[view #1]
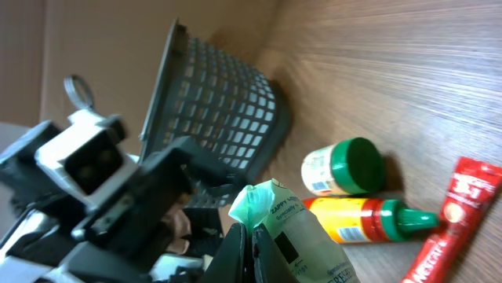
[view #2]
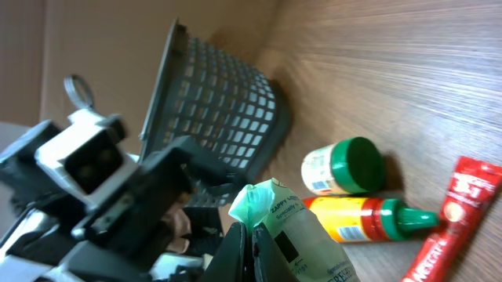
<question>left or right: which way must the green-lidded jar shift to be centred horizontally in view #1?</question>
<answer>left</answer>
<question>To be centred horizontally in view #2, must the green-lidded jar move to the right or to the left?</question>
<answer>left</answer>
